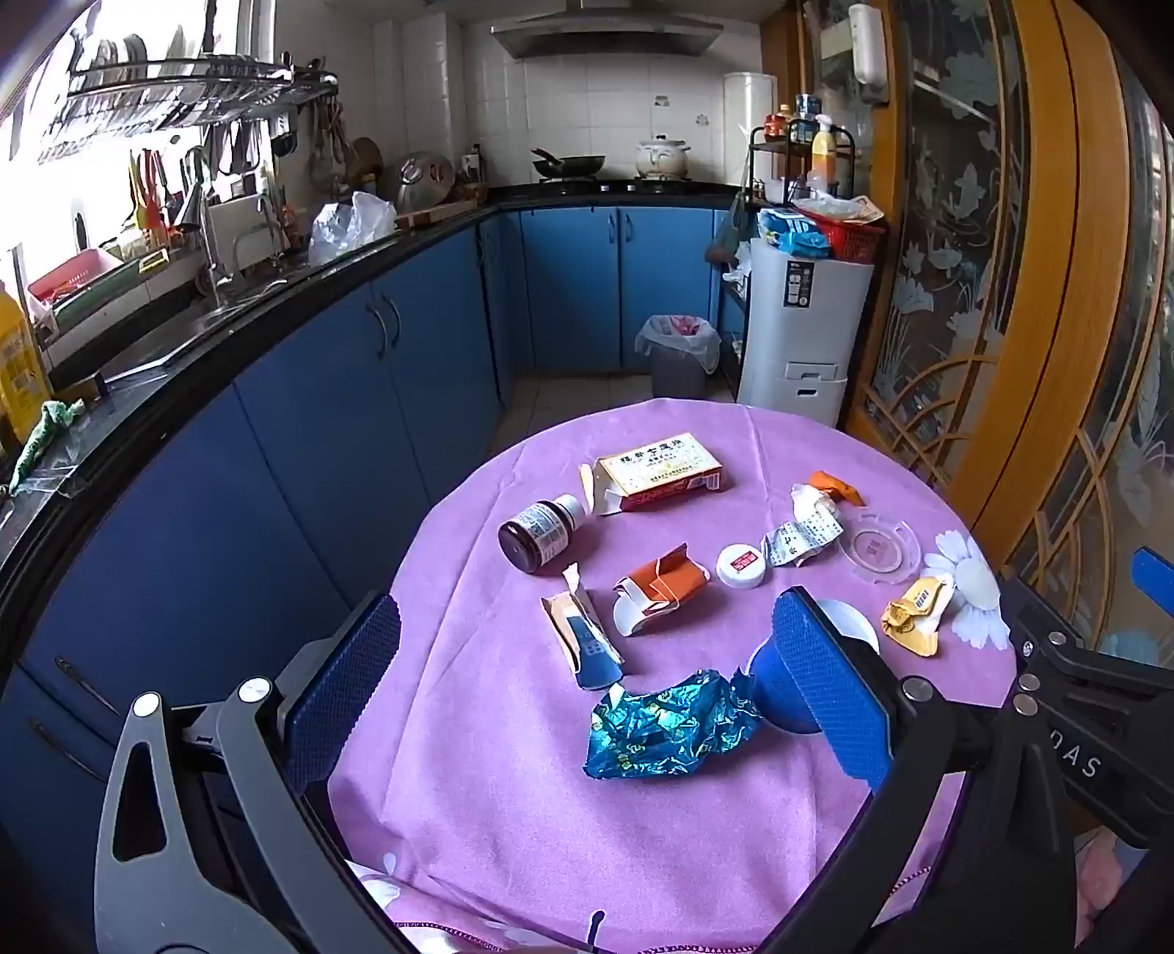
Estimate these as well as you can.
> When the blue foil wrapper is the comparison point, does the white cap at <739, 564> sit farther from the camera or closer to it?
farther
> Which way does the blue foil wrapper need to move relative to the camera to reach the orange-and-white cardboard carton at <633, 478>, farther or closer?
farther
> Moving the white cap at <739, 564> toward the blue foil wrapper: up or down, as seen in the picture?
down
